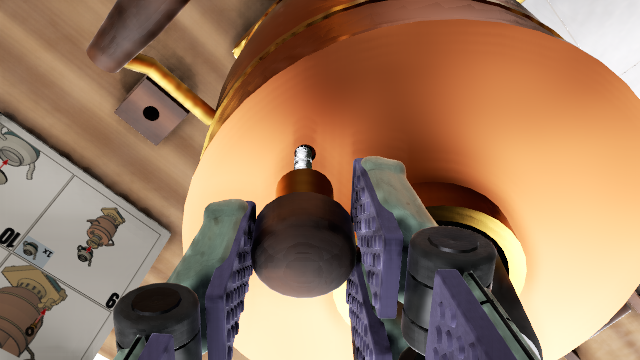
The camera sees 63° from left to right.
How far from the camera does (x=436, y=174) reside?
185 mm

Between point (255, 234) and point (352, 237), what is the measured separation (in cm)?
2.5

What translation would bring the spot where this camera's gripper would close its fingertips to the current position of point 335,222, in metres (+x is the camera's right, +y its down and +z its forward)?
(0.008, -0.010, 0.001)

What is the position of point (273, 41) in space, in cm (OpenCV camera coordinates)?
(-1.8, -5.5, 20.5)

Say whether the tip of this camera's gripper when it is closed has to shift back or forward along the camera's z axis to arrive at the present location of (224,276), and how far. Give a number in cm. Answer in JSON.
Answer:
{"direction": "back", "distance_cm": 2.5}

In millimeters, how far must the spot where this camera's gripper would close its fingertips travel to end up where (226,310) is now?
31

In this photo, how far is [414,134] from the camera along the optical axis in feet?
0.579

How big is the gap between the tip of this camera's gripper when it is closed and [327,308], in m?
0.098

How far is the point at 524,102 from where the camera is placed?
0.561ft

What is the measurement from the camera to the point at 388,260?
96 millimetres

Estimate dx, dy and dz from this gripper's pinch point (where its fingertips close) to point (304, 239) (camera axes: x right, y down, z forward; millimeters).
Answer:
(1, -6, -1)

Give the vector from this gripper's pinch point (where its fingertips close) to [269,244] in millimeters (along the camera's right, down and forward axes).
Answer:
(-8, -4, 1)

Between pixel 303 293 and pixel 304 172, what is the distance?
1.43 inches

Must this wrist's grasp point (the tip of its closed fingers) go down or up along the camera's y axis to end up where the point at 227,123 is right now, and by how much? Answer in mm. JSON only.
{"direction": "up", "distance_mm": 39}

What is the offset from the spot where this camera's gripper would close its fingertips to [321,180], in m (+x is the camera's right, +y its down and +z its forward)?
(0.005, -0.020, 0.025)

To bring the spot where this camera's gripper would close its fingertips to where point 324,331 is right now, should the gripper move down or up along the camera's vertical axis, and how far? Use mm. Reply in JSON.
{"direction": "down", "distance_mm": 46}

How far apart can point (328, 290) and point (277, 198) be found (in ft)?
0.093

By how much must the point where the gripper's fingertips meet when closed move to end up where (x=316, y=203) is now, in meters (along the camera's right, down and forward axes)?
(0.003, -0.014, 0.004)

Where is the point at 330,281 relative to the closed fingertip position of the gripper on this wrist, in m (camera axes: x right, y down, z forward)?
(0.007, 0.006, 0.007)

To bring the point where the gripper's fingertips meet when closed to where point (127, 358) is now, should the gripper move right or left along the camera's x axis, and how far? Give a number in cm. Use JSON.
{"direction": "left", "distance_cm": 2.5}
